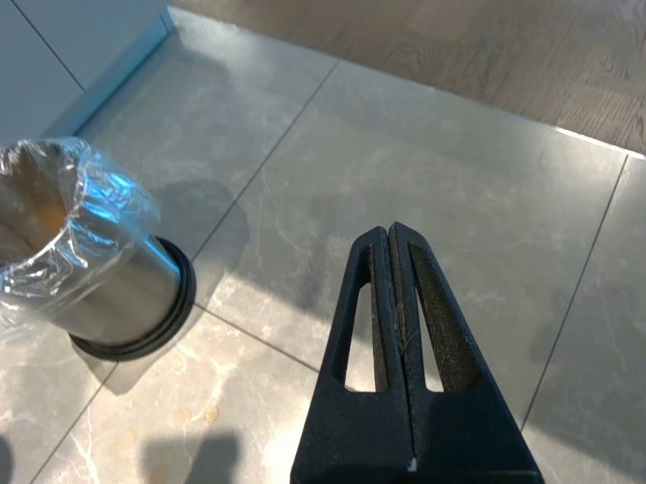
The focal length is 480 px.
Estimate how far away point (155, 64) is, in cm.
103.6
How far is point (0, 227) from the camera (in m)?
0.620
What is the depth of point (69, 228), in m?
0.532
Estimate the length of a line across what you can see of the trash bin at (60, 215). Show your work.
Actual size ≈ 22.5 cm
Edge pixels: (51, 322), (67, 138)
Apparent size = √((67 − 51)² + (322 − 138)²) = 185 px
